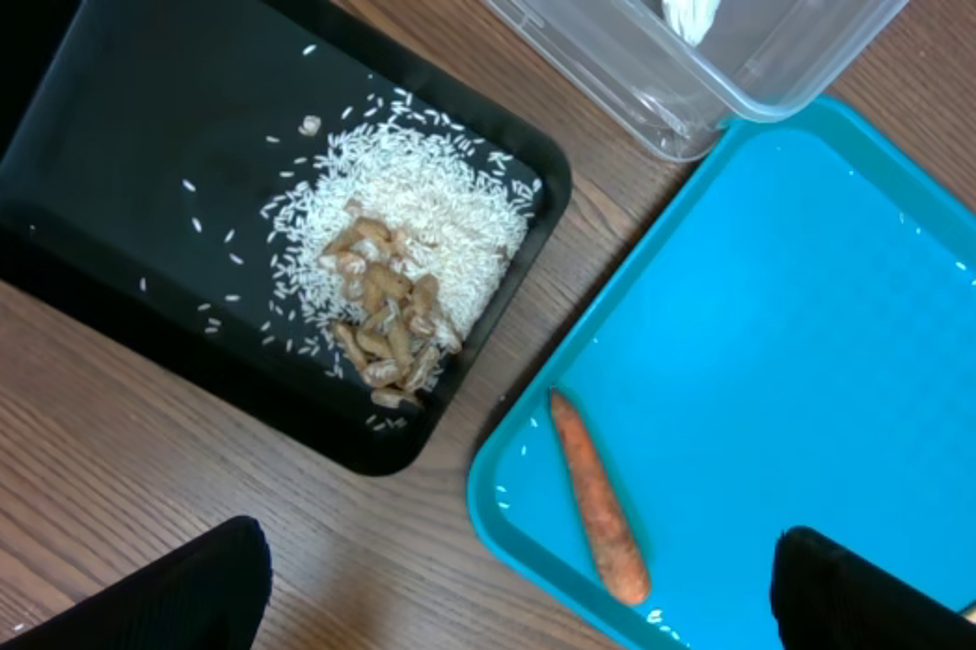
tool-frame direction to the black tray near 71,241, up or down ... down
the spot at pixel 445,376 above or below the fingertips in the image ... above
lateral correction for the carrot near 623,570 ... right
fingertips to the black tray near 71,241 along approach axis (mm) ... 230
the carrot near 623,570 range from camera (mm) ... 323
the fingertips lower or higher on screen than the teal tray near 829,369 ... lower
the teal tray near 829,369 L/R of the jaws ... right
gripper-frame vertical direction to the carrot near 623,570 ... down
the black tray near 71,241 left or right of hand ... left
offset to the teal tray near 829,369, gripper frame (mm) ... right by 174, down by 95, forward by 229
